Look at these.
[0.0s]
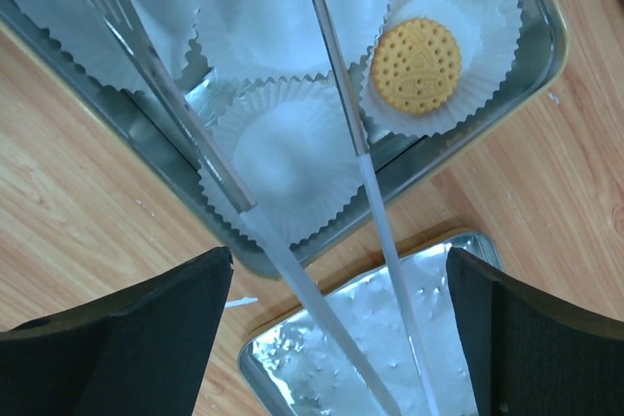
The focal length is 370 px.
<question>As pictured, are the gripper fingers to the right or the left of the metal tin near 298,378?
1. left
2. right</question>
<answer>2. right</answer>
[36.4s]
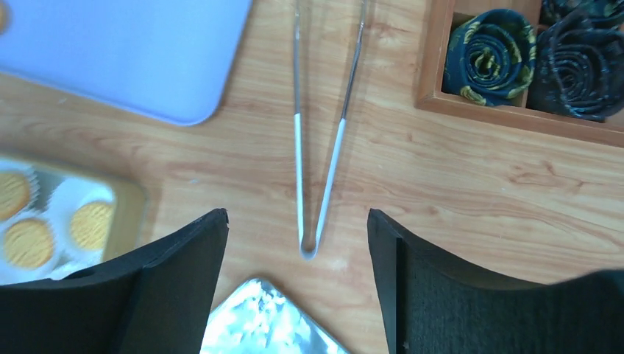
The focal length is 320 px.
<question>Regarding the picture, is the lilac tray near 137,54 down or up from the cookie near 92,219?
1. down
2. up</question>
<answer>2. up</answer>
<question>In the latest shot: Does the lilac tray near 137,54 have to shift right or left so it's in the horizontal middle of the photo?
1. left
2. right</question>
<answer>2. right</answer>
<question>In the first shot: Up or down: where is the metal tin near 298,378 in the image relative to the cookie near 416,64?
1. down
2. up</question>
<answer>1. down</answer>
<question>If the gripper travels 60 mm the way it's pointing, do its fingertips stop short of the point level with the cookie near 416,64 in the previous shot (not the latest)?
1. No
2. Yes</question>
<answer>2. Yes</answer>
